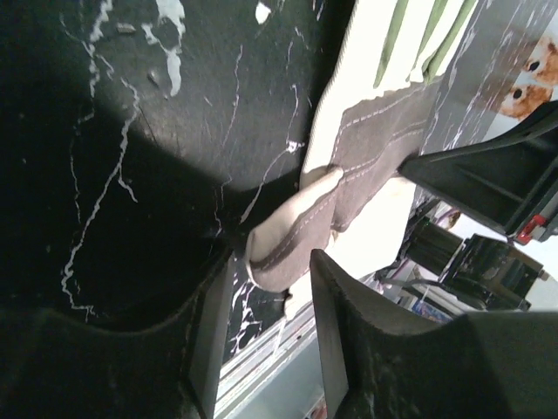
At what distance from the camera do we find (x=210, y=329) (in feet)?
0.311

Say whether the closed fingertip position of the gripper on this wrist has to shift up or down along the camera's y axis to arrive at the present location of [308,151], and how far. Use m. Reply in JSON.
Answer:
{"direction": "up", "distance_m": 0.046}

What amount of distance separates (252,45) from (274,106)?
2.6 centimetres

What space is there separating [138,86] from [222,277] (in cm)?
6.5

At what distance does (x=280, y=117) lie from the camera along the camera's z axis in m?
0.129

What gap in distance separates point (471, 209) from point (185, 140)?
216 mm

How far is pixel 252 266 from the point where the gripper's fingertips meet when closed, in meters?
0.009

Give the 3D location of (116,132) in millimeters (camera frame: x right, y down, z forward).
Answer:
(-38, -20, 83)

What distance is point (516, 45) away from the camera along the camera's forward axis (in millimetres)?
405

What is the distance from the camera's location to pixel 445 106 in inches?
11.94

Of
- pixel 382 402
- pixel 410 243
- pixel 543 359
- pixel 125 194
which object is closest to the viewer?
pixel 543 359

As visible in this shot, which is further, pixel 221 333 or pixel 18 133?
pixel 221 333

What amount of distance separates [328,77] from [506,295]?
39.1cm

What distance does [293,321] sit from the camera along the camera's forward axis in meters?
0.288

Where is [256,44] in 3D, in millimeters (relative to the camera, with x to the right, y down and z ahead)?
(-5, -50, 102)

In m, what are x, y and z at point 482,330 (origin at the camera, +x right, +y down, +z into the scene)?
(0.020, 0.011, 0.033)

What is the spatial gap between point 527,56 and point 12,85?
0.647m

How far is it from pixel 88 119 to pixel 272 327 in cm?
21.1

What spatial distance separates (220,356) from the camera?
0.376ft

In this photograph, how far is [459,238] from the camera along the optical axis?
0.456 metres

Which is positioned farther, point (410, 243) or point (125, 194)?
point (410, 243)

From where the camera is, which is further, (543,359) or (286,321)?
(286,321)

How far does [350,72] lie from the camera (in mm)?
133

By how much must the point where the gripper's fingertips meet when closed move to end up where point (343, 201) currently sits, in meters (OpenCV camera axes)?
(0.041, -0.025, 0.045)

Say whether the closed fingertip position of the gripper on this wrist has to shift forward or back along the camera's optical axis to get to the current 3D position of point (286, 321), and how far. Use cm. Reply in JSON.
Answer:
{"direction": "forward", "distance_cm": 12.1}

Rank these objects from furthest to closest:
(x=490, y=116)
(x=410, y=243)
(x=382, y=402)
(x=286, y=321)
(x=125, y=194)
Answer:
(x=490, y=116)
(x=410, y=243)
(x=286, y=321)
(x=125, y=194)
(x=382, y=402)

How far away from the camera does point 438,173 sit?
24.4 cm
